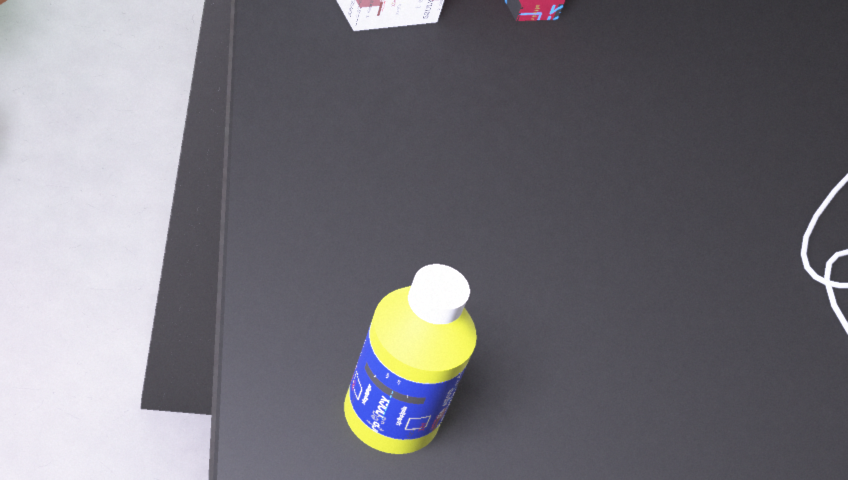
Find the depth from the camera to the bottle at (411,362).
73.6 centimetres
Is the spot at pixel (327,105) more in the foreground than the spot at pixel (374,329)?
No
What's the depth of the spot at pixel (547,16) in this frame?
109.7 centimetres
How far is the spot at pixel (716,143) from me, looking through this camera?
105.1 centimetres
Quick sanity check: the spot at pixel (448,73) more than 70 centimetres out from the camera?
Yes
